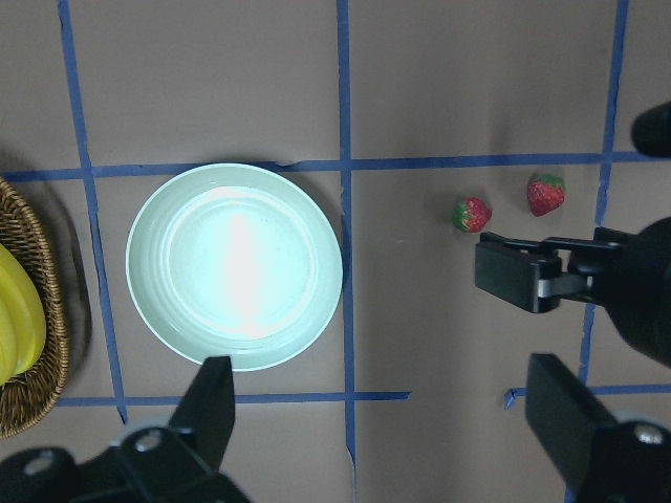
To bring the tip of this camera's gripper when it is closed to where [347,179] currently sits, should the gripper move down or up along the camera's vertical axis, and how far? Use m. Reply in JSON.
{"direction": "up", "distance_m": 0.103}

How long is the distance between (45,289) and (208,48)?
264 millimetres

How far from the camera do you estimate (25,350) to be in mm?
444

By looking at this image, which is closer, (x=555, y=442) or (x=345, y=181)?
(x=555, y=442)

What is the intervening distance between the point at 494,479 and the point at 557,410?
0.467 meters

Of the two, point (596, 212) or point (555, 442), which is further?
point (596, 212)

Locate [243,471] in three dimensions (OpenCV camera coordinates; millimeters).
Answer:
(-107, 237, 526)

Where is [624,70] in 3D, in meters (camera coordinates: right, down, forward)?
(0.246, -0.158, 0.429)

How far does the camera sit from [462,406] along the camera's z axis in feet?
1.660

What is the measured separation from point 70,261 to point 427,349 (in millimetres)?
357

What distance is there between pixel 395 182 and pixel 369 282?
9.9 cm

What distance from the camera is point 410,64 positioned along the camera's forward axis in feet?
1.402

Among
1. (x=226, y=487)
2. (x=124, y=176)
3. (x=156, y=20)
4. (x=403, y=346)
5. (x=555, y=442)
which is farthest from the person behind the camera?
(x=403, y=346)

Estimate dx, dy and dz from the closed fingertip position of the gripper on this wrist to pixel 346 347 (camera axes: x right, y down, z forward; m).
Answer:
(-0.009, 0.059, 0.331)

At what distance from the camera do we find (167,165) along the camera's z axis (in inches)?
17.61

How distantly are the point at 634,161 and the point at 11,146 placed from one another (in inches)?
22.40

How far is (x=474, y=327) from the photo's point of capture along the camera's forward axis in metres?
0.485

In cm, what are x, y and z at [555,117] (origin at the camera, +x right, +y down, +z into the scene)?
(18.9, -11.8, 43.8)

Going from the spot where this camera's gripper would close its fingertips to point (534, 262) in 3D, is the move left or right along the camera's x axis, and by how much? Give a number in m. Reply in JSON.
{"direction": "right", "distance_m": 0.089}

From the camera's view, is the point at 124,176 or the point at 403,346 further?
the point at 403,346

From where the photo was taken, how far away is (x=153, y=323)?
0.460 metres

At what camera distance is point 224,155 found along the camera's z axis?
1.461 feet

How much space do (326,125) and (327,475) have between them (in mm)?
365

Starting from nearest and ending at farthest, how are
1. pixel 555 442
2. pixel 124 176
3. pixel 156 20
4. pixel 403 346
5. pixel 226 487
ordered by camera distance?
1. pixel 226 487
2. pixel 555 442
3. pixel 156 20
4. pixel 124 176
5. pixel 403 346

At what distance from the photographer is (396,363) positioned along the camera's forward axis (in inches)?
19.47

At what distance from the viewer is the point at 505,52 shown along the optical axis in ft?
1.395

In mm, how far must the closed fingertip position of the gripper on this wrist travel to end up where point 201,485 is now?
87
